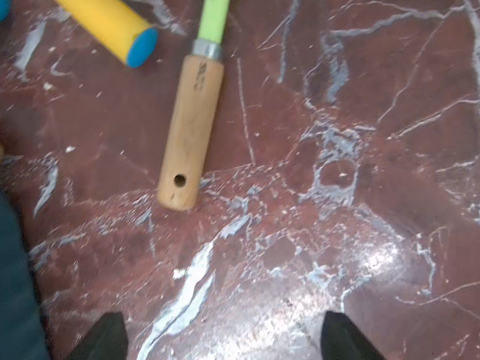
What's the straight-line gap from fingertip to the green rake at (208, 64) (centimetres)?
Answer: approx 12.1 centimetres
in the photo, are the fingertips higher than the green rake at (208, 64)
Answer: no
